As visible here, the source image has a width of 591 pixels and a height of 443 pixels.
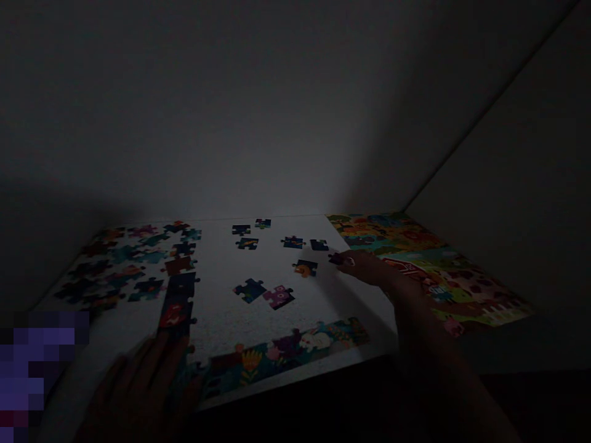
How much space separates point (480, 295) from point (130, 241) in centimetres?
80.6

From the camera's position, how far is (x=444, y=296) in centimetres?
40.5

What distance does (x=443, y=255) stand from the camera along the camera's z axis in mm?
525

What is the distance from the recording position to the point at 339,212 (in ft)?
2.150

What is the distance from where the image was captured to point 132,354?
0.255 metres

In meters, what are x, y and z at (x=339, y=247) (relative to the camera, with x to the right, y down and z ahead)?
(0.115, 0.091, 0.501)

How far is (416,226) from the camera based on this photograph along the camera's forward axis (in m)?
0.662

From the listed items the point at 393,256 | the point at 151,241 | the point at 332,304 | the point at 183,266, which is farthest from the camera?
the point at 393,256

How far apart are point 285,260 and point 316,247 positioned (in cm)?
9.8

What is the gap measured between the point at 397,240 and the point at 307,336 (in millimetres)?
416

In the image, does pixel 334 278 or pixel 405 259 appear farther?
pixel 405 259

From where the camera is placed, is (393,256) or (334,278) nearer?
(334,278)

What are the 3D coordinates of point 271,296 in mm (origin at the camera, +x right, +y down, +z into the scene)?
(-44, 186, 358)

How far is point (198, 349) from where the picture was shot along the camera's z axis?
273mm

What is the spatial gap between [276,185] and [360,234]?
316 millimetres

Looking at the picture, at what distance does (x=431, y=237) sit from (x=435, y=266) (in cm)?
16.0

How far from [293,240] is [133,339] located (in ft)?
1.172

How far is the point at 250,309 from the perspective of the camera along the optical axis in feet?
1.096

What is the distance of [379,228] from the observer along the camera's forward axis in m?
0.605

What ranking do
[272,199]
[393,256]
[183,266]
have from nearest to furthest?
[183,266] < [393,256] < [272,199]

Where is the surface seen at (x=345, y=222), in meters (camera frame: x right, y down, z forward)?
(0.162, 0.003, 0.614)

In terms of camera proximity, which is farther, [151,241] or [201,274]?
[151,241]

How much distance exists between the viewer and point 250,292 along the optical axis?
1.178 feet
